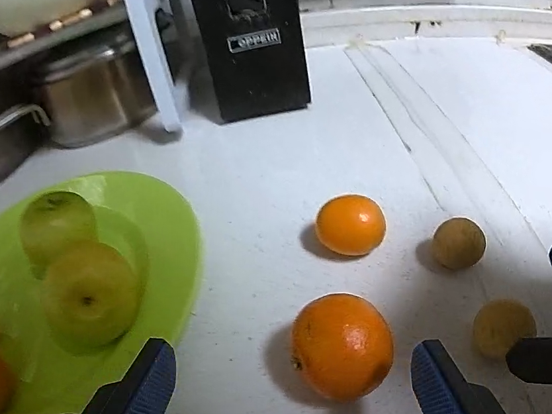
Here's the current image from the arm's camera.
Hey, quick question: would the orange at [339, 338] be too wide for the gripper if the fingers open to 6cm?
no
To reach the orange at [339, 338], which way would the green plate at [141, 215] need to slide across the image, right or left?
right
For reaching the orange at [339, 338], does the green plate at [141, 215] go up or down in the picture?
down
